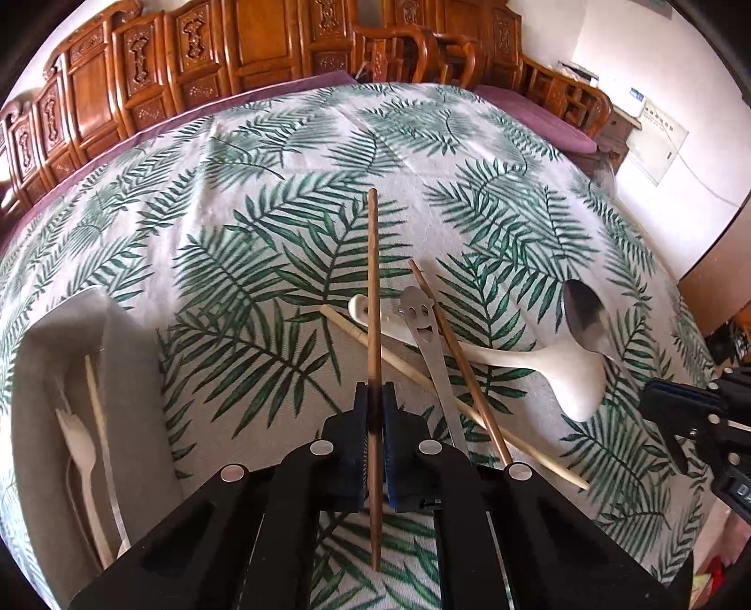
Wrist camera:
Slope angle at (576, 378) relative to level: 19 degrees
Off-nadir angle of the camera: 32 degrees
